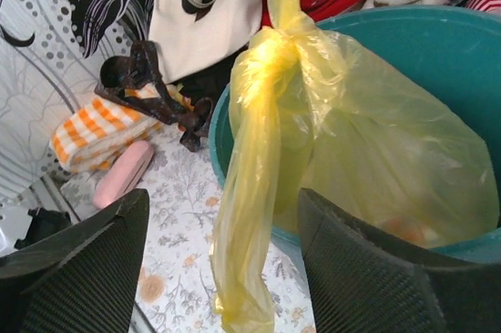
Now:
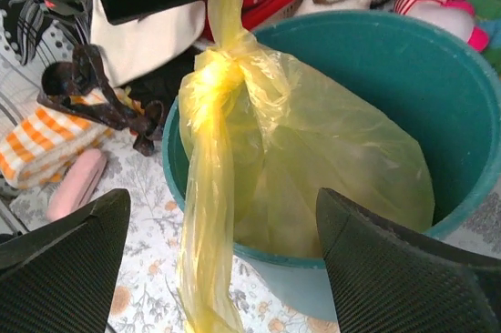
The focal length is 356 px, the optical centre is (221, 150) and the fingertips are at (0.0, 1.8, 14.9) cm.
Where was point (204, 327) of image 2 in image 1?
[233, 303]
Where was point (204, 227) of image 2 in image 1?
[244, 199]
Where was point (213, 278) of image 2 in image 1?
[247, 254]
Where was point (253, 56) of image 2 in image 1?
[310, 36]
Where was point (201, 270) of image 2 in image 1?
[236, 243]
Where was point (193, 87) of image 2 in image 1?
[247, 64]
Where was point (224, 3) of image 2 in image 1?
out of view
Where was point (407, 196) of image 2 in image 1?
[468, 201]
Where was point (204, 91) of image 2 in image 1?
[257, 68]
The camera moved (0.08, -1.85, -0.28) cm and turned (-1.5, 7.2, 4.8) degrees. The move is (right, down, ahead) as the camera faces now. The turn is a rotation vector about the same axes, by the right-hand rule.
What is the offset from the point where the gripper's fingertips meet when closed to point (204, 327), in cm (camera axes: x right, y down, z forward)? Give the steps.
In image 1: (233, 303)
Lens distortion: small
Corrected for the turn = (233, 303) rotated by (1.5, -7.2, -4.8) degrees = (201, 293)
Shift in y = 293 - 327 = -34 px
Pixels from centre = 293 - 150 = 143 px
Depth = (focal length * move down - pixels from centre * move ahead) / shift = (356 * (-1.85) - 143 * (-0.28)) / (-34) = (-658.6 - (-40.04)) / (-34) = -618.56 / (-34) = 18.2 cm
Right of the camera ≈ -0.9 cm
Down from the camera ≈ 9.2 cm
From the fingertips = (right, down, depth) - fingertips = (-0.9, 9.2, 18.2) - (0.0, 1.8, 14.9) = (-0.9, 7.4, 3.3) cm
If I closed now, would that point be between the fingertips? no
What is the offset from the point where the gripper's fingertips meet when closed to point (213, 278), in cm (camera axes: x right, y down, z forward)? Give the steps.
In image 1: (247, 254)
Lens distortion: small
Corrected for the turn = (247, 254) rotated by (1.5, -7.2, -4.8) degrees = (210, 243)
Shift in y = 243 - 278 = -35 px
Pixels from centre = 243 - 150 = 93 px
Depth = (focal length * move down - pixels from centre * move ahead) / shift = (356 * (-1.85) - 93 * (-0.28)) / (-35) = (-658.6 - (-26.04)) / (-35) = -632.56 / (-35) = 18.1 cm
Right of the camera = (x - centre x) * depth / focal length = (213 - 221) * 18.1 / 356 = -0.4 cm
Down from the camera = (y - centre y) * depth / focal length = (278 - 150) * 18.1 / 356 = 6.5 cm
From the fingertips = (right, down, depth) - fingertips = (-0.4, 6.5, 18.1) - (0.0, 1.8, 14.9) = (-0.4, 4.7, 3.2) cm
If I closed now, would that point be between the fingertips? no
